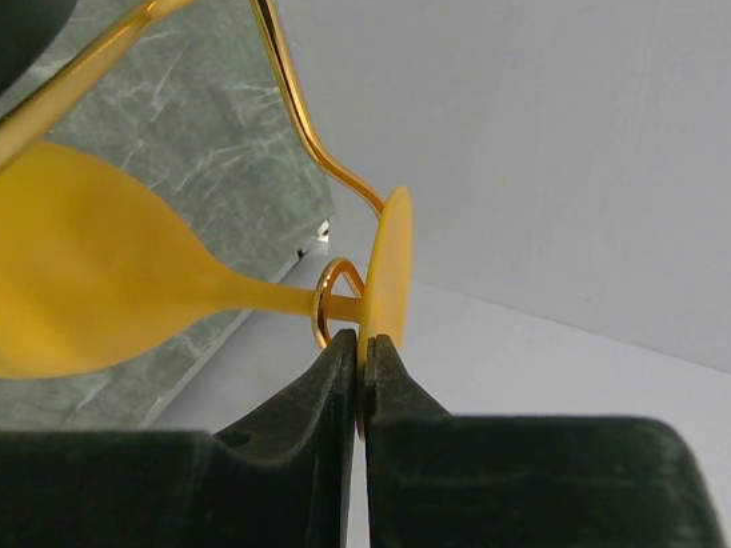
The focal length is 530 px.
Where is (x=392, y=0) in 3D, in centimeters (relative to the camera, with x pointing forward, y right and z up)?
(38.2, 2.0, 19.9)

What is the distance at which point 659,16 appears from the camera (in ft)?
0.967

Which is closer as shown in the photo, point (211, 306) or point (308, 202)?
point (211, 306)

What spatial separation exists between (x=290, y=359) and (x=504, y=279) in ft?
0.722

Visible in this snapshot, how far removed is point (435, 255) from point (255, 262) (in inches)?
6.92

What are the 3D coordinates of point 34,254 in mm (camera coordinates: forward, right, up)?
(154, -96, 6)

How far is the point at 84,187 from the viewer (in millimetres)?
163

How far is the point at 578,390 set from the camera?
43.1cm

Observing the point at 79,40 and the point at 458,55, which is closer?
the point at 79,40

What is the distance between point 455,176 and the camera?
45.3cm

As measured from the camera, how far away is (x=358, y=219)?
56.2 centimetres

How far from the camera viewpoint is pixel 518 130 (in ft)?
1.288

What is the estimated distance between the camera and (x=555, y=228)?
427mm

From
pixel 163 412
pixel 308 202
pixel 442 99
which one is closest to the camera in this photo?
pixel 442 99

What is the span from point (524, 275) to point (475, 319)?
0.066 metres

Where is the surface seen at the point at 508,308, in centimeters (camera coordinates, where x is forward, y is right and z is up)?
(50.8, 14.0, -3.4)

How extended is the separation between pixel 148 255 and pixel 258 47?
0.324 metres

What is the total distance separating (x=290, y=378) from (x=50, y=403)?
0.649 ft

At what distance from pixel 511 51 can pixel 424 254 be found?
0.729ft

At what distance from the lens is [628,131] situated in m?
0.347

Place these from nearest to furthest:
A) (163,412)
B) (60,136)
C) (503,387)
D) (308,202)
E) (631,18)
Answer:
(631,18), (60,136), (503,387), (163,412), (308,202)

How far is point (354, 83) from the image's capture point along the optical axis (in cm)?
45.1

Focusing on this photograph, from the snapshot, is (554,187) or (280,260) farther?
(280,260)
